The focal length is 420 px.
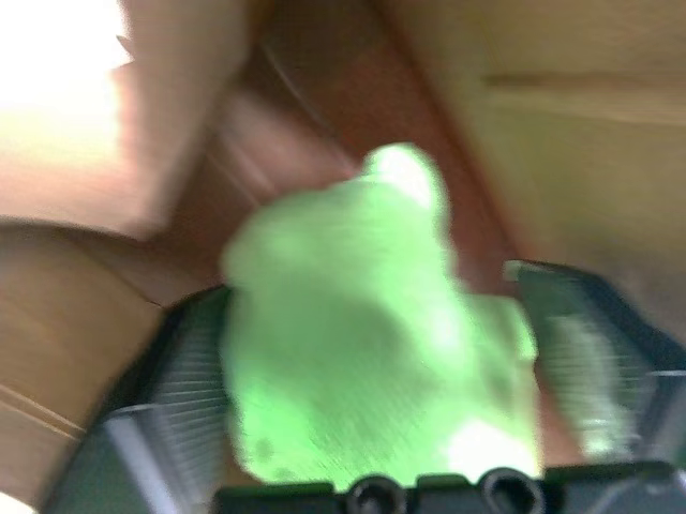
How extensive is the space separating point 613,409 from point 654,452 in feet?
0.04

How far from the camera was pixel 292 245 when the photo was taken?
9.9 centimetres

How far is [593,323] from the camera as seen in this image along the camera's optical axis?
7.9 cm

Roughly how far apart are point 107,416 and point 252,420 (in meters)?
0.03

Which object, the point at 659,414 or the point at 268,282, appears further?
the point at 268,282

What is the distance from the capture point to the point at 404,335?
84 mm

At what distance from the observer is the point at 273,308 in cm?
9.2

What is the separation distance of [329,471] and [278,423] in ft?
0.05

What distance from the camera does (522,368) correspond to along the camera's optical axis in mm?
94

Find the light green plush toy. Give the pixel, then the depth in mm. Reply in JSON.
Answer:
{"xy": [343, 354], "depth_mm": 82}

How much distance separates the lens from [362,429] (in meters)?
0.08

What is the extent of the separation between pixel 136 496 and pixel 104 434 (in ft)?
0.04

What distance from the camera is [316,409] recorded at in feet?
0.27

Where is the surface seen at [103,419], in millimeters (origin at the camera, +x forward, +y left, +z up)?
(64, 36, -25)

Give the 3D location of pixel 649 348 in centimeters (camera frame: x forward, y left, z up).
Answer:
(6.8, -5.1, -1.5)

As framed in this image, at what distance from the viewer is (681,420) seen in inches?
2.50
